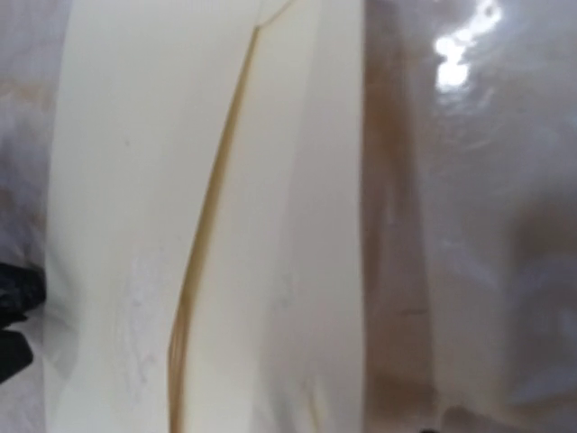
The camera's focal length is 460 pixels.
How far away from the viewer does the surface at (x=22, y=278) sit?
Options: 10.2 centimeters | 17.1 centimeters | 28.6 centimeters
17.1 centimeters
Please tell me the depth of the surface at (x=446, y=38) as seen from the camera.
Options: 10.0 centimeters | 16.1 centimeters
10.0 centimeters
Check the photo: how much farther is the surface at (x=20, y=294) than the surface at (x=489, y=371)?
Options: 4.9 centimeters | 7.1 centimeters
7.1 centimeters
